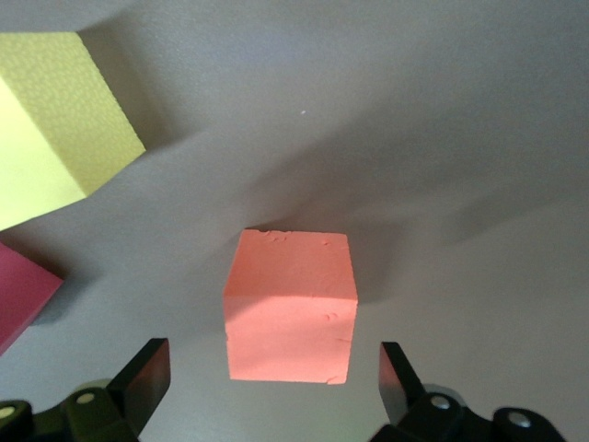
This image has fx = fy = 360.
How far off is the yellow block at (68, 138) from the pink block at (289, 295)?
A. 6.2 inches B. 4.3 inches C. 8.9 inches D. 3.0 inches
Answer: B
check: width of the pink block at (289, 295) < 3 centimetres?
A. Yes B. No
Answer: B
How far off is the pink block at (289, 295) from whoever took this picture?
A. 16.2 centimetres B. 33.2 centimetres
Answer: A
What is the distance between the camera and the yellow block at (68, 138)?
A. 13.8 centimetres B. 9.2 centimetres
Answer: A
